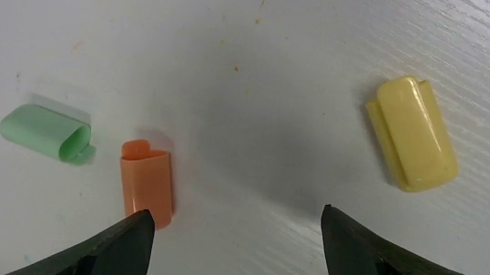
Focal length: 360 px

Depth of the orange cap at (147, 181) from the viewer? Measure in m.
Roughly 0.170 m.

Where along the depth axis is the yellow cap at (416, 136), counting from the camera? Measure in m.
Roughly 0.133 m.

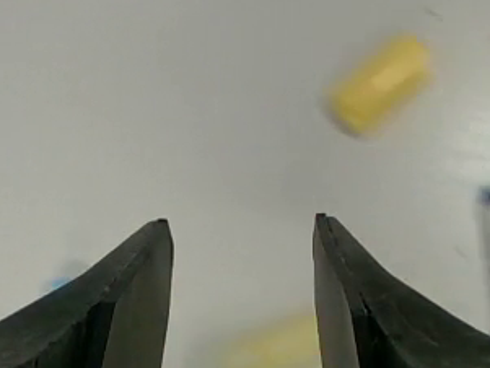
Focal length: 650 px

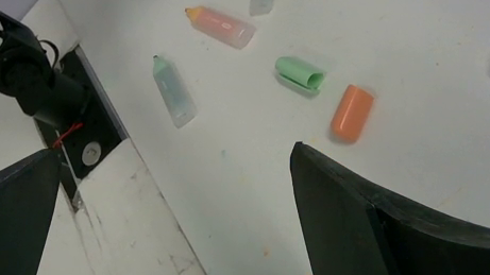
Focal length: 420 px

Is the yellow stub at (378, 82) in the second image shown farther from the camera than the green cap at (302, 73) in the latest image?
No.

